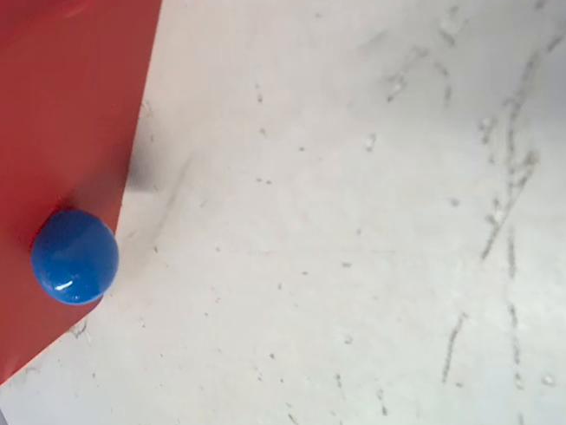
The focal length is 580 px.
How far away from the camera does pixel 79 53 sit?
145 millimetres

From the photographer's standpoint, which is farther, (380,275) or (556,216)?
(380,275)

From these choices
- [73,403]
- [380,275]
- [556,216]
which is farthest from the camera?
[73,403]

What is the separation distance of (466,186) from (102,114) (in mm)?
96

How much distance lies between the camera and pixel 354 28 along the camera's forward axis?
134 mm

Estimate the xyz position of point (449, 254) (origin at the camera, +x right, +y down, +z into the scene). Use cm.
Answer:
(3.2, 0.8, 14.7)

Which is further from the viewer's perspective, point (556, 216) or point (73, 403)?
point (73, 403)

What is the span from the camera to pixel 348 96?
14.3 centimetres

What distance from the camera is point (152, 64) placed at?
177 millimetres

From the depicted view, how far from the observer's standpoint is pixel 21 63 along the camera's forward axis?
128 mm

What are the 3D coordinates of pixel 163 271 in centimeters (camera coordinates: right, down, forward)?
(-4.7, 2.1, 23.0)

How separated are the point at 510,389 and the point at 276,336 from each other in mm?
68

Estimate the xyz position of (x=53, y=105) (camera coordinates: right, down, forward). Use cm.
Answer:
(-6.0, -2.7, 14.8)

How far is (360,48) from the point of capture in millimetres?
135

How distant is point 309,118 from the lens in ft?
0.50

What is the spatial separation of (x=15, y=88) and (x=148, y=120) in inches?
2.46

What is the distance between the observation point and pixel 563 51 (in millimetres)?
116

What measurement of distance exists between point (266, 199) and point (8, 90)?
0.08 metres

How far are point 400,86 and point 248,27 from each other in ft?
0.13

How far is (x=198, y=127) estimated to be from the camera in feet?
0.58

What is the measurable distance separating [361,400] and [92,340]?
0.18 meters

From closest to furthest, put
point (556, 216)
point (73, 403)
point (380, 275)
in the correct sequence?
point (556, 216) → point (380, 275) → point (73, 403)

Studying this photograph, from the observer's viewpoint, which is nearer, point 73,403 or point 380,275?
point 380,275
